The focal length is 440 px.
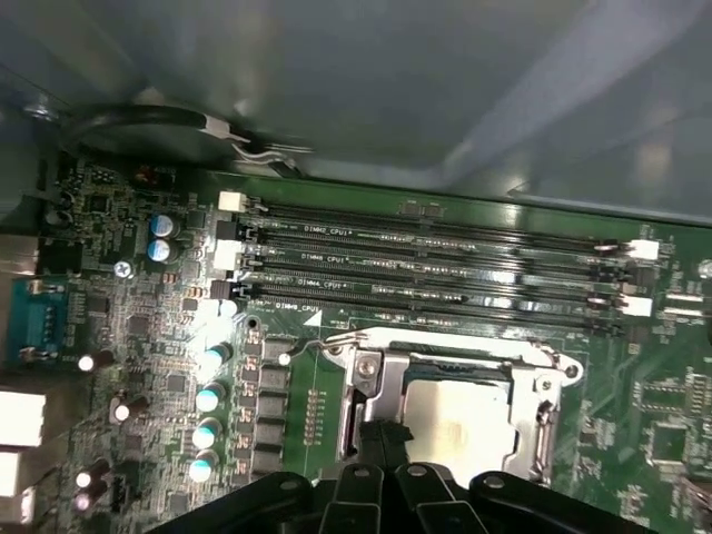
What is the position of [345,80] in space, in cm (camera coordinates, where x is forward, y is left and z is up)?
(9.0, 0.2, 3.9)

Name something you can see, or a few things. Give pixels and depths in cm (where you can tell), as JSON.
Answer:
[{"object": "thin wire lever", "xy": [322, 343]}, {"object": "cpu", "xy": [456, 418], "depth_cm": 16.5}]

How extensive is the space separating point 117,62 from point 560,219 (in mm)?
154

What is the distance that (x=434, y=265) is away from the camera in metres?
0.170

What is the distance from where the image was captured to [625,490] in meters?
0.177

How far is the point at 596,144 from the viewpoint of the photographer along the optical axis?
0.100m

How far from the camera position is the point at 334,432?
0.171m

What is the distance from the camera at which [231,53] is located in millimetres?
83

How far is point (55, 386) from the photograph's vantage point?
0.144 meters

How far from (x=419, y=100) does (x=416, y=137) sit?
0.024 metres

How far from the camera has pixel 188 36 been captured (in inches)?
3.06

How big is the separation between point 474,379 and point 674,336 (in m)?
0.086

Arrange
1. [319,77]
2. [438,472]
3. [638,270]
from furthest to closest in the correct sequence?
[638,270], [438,472], [319,77]

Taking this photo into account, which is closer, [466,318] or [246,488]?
[246,488]

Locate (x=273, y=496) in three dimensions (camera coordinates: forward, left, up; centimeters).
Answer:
(9.9, 1.8, -5.1)

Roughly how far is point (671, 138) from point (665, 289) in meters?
0.110

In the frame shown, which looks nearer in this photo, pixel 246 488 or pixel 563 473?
pixel 246 488

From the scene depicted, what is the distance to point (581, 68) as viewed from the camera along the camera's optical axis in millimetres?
70
